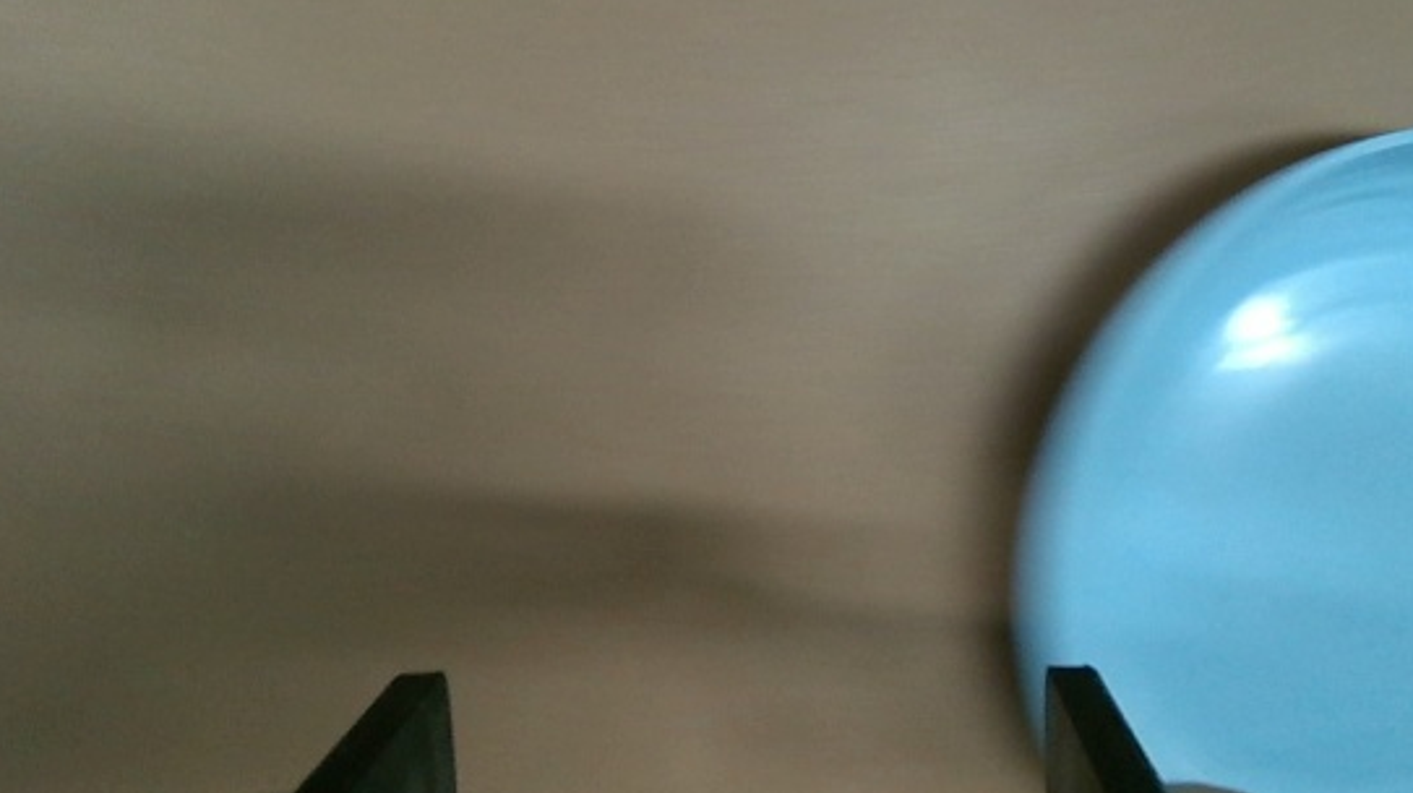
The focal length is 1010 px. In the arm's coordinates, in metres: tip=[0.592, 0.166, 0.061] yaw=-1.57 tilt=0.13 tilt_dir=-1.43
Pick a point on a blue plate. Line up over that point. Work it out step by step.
Blue plate: at (1336, 525)
Where the gripper would land: (729, 552)
Gap right in the picture ≈ 0.145 m
Gap up in the picture ≈ 0.000 m
Picture right, in the arm's axes = (cos(yaw), sin(yaw)) = (cos(-1.57), sin(-1.57)) = (0.001, -1.000)
Picture up, in the arm's axes = (-sin(yaw), cos(yaw)) = (1.000, 0.001)
Move = gap right × picture right + gap up × picture up = 0.145 × (0.001, -1.000) + 0.000 × (1.000, 0.001) = (0.000, -0.145) m
Target = tip + move = (0.592, 0.166) + (0.000, -0.145) = (0.592, 0.021) m
Distance to move = √(0.000² + (-0.145)²) = 0.145 m
Already lined up (within 0.02 m)? 0.145 ≥ 0.02, so no
